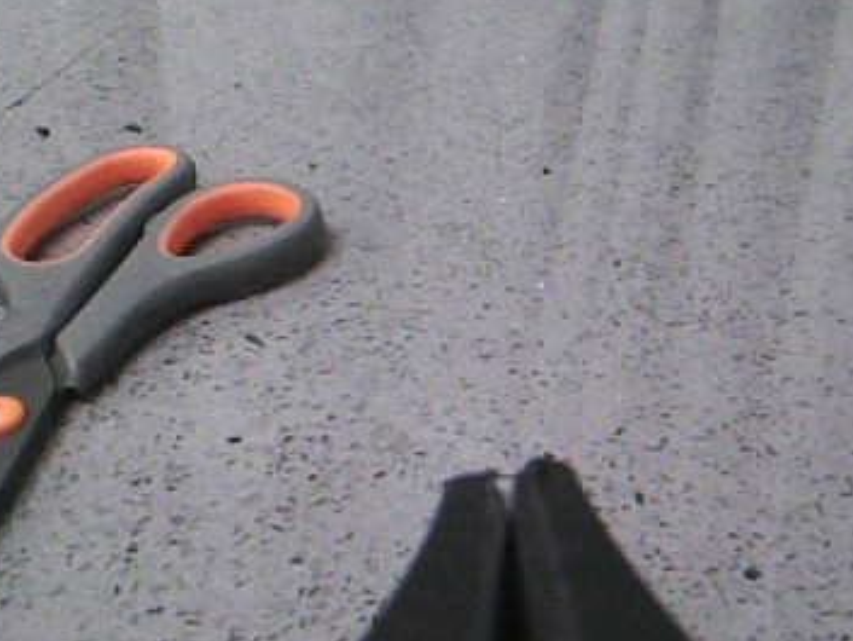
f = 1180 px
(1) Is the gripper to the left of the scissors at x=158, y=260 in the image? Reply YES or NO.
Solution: NO
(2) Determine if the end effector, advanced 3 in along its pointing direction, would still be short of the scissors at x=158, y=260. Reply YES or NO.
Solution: YES
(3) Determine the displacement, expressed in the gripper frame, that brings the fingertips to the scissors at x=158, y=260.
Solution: left by 3.4 in, down by 1.4 in and forward by 6.8 in
